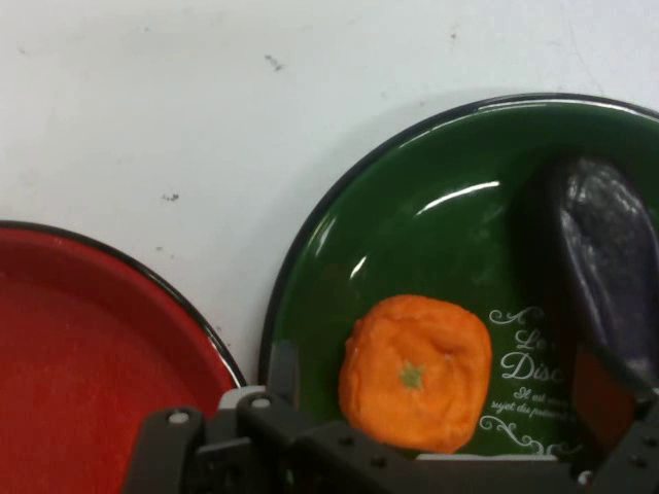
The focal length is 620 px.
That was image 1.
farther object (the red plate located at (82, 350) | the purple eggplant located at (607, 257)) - the red plate
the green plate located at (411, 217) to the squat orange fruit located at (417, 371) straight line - 8 cm
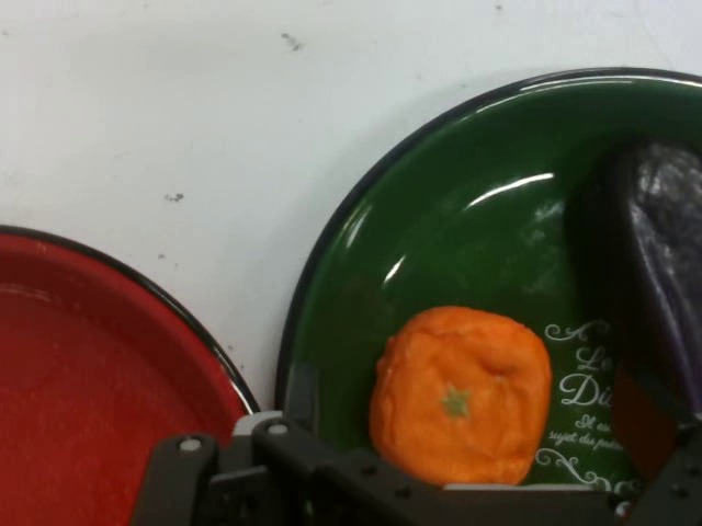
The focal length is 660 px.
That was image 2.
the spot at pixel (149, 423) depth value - 24 cm
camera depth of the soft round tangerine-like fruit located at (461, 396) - 19 cm
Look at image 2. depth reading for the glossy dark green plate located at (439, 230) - 25 cm
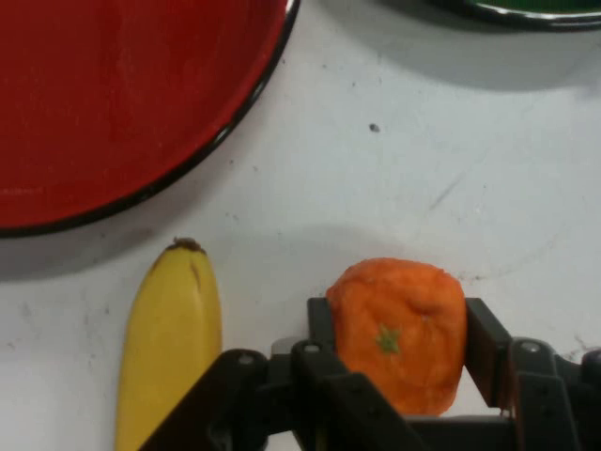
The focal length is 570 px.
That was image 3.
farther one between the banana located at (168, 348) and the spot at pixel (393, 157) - the spot at pixel (393, 157)
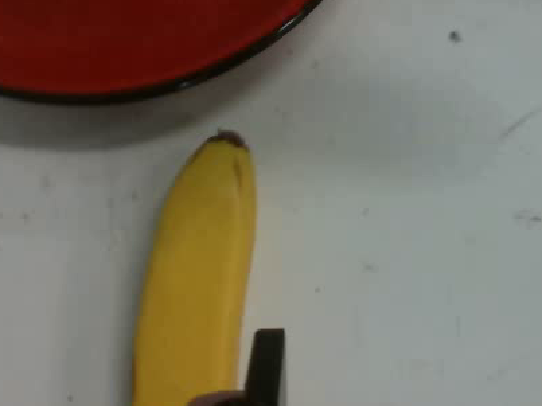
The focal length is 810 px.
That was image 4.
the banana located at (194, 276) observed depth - 29 cm
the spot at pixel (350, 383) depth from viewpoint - 31 cm
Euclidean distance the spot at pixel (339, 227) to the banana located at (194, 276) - 6 cm
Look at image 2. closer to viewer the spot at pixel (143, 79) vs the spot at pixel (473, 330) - the spot at pixel (473, 330)
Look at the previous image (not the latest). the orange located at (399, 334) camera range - 16 cm
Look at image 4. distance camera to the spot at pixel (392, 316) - 31 cm
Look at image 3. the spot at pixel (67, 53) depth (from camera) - 26 cm
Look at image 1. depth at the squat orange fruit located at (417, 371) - 22 cm
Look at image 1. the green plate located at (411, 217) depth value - 27 cm
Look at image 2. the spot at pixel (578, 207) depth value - 24 cm
